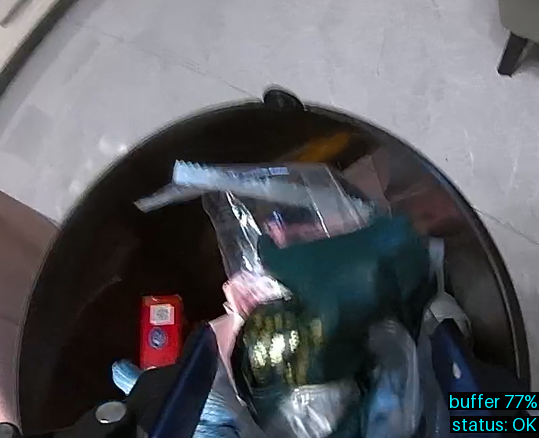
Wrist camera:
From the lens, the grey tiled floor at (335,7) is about 792mm away.
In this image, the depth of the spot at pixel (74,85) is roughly 1188mm.
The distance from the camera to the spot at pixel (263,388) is 100mm.
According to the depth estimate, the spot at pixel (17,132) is 1291mm from the camera.
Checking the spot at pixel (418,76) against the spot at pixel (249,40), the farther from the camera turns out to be the spot at pixel (249,40).
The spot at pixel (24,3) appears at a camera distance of 1375mm.
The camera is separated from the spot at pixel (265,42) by 835mm.
